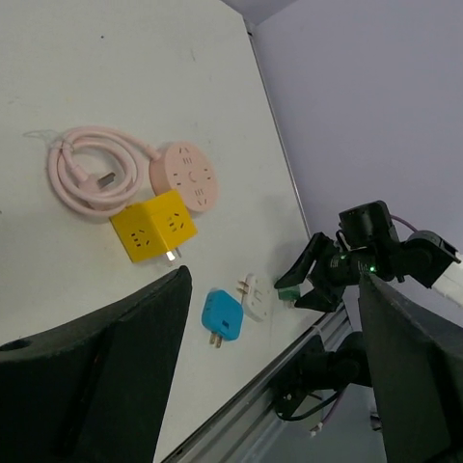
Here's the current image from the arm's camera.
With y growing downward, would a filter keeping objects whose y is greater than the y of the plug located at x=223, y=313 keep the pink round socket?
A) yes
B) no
B) no

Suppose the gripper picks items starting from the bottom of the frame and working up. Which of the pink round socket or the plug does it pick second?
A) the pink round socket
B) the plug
A) the pink round socket

